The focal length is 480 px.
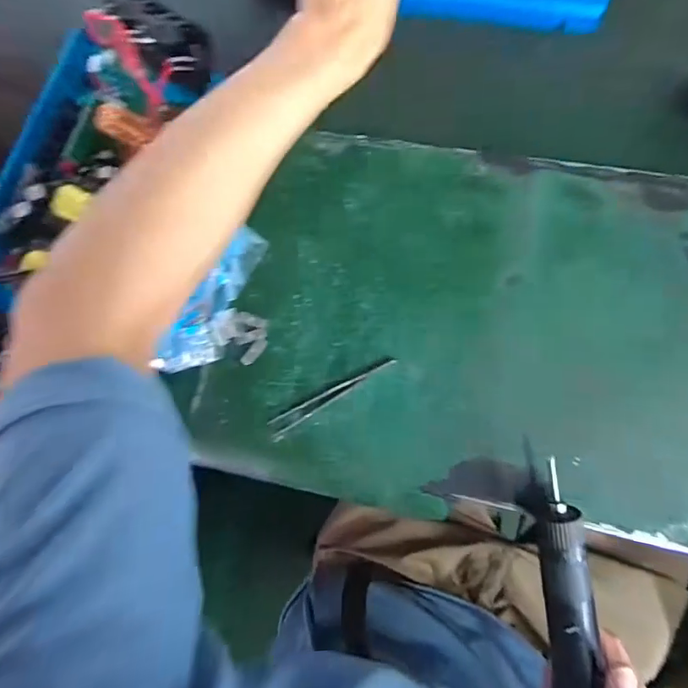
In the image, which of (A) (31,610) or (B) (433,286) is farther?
(B) (433,286)

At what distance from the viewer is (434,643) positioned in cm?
44.7

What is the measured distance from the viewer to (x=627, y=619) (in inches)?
19.39

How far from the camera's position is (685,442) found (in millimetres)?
368

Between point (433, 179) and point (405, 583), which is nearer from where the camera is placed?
point (433, 179)

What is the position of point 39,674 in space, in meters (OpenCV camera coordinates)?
(-0.100, 0.108, 0.157)

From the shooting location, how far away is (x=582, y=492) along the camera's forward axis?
366 millimetres

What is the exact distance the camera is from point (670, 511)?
358mm

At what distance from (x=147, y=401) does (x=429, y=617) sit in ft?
1.246

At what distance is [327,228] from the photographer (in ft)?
1.382

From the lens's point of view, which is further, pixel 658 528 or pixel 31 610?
pixel 658 528

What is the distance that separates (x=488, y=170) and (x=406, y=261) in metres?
0.103

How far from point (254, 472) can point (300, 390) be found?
3.19 inches

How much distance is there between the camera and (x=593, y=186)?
39.0 cm

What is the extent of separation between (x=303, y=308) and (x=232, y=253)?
81mm

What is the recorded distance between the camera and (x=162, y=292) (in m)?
0.255

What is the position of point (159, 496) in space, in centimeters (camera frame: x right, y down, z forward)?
(-8.1, 6.7, 21.0)

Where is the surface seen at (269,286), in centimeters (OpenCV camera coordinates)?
(-6.6, -5.1, 42.1)

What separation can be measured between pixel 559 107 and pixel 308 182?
0.447 metres

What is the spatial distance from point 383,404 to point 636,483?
201 mm

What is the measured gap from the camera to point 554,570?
14.00 inches

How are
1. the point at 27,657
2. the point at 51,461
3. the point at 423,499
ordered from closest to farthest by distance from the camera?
the point at 27,657, the point at 51,461, the point at 423,499

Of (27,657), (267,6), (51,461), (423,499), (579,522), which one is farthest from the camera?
(267,6)
